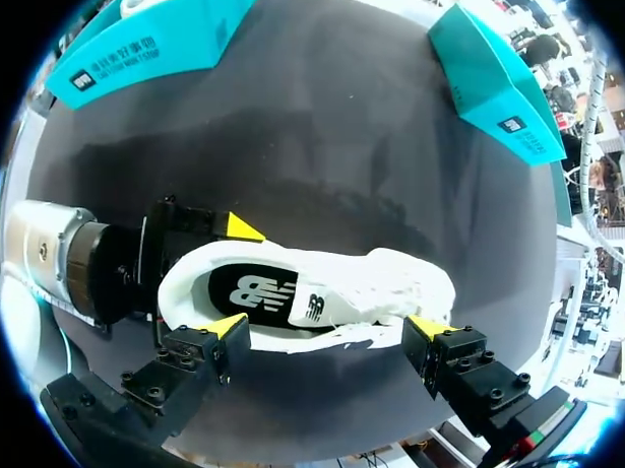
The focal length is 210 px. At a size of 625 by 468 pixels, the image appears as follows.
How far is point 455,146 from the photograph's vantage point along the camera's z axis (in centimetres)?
27.5

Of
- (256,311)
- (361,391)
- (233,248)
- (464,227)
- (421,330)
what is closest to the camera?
(421,330)

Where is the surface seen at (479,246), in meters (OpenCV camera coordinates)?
(0.279, 0.018, 0.280)

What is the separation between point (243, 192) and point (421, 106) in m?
0.30

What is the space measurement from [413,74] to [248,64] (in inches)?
10.72

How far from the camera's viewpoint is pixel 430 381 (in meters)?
0.07

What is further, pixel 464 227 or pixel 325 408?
pixel 464 227

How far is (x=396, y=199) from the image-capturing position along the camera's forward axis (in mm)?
251

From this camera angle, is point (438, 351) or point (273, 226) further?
point (273, 226)

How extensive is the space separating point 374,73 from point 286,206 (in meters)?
0.25

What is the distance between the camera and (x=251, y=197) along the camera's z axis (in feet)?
0.73

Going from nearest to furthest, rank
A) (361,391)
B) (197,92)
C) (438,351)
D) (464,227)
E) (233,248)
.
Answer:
(438,351) < (233,248) < (197,92) < (361,391) < (464,227)

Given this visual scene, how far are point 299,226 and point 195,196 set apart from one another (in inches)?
4.83

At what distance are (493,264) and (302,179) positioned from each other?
1.208 feet

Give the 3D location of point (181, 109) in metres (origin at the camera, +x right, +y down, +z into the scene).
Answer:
(-0.174, -0.164, 0.206)

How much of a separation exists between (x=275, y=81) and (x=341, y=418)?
0.49 metres

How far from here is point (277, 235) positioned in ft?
0.74

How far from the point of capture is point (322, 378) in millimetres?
228

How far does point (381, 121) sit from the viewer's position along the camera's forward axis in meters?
0.25

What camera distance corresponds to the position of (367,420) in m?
0.24

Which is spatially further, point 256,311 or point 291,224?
point 291,224

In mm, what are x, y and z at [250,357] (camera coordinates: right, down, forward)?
(-76, 145, 215)

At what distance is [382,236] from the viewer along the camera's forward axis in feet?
0.81
